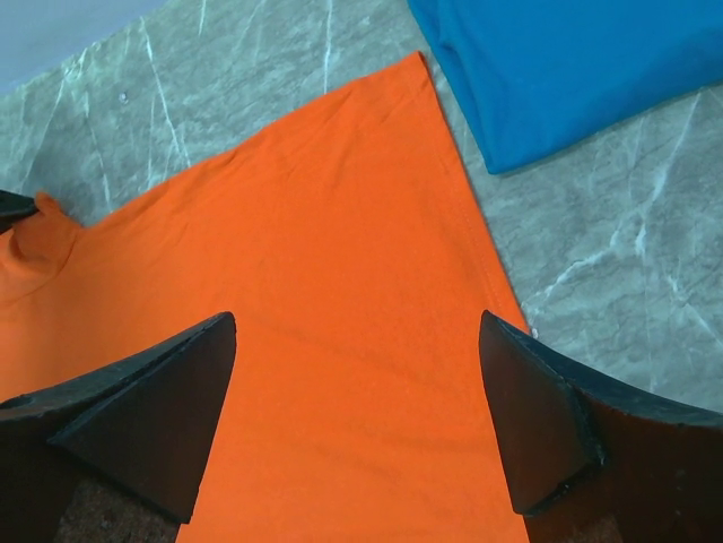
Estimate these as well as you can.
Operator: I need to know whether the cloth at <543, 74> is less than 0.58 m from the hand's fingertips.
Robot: Yes.
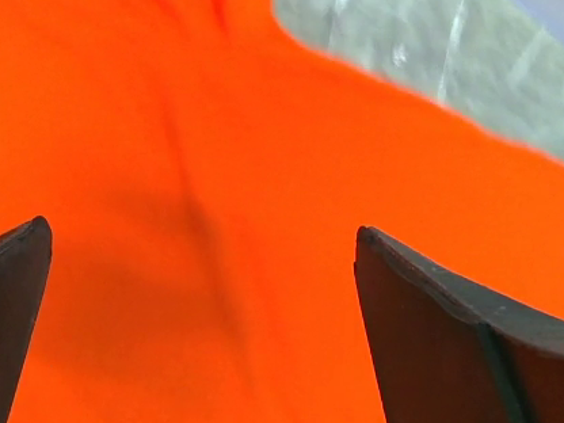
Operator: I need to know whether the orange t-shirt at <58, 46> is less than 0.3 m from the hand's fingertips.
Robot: Yes.
